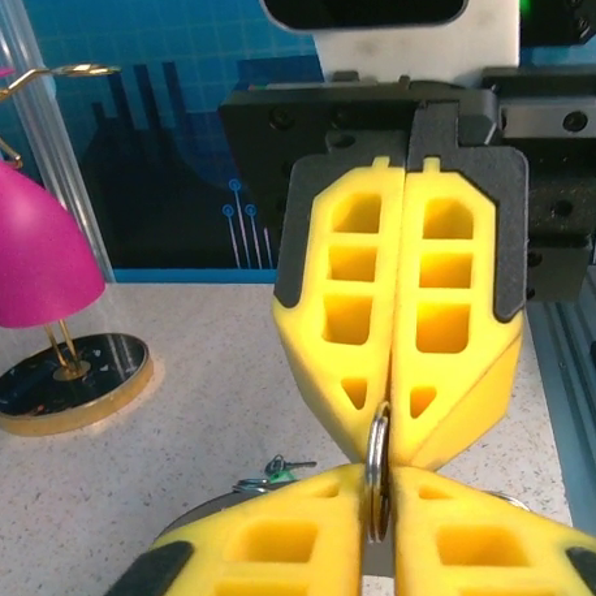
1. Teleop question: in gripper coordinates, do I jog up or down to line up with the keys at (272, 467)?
down
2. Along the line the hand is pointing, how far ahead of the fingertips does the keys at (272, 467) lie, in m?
0.245 m
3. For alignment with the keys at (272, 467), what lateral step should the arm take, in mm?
88 mm left
